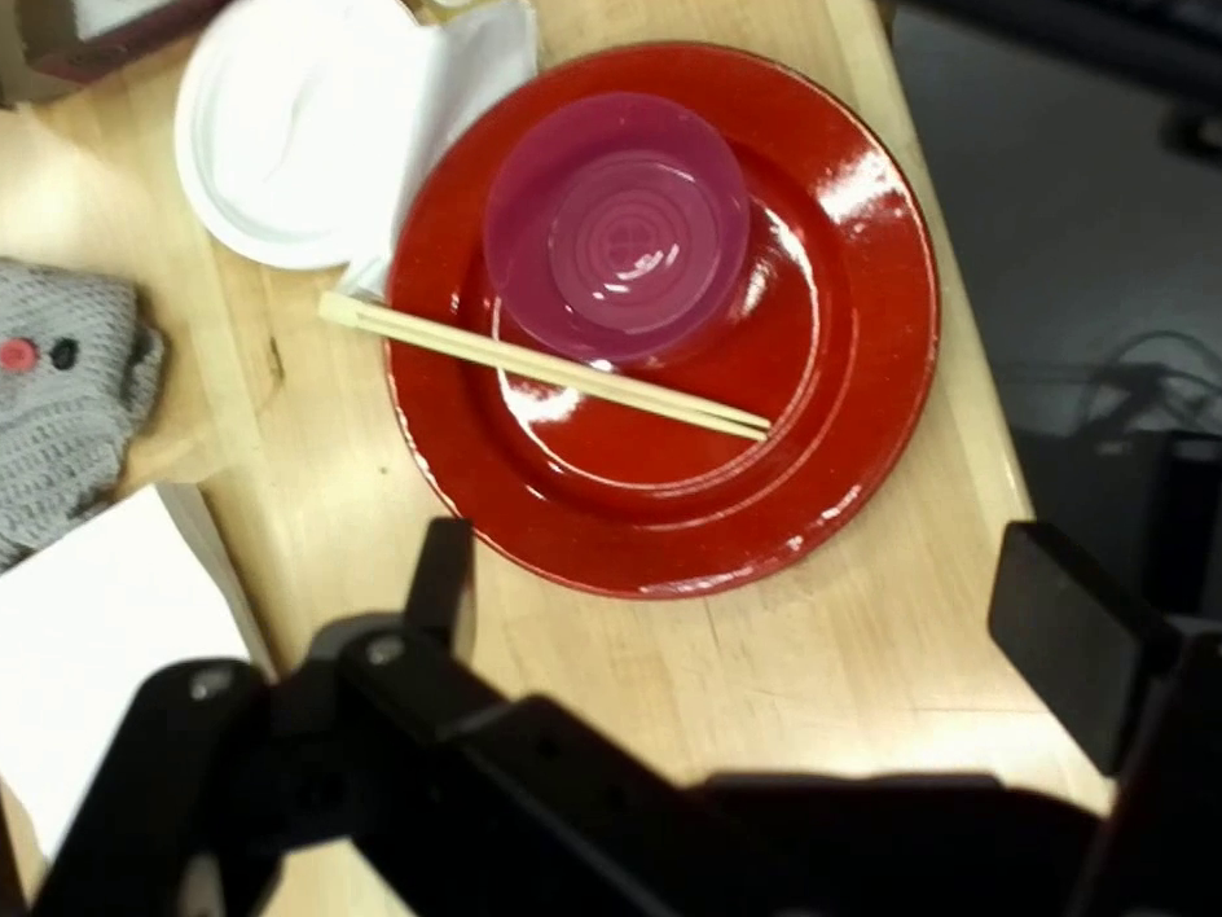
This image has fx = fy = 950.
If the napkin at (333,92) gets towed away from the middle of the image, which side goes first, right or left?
Left.

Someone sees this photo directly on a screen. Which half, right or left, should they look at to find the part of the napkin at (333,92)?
Left.

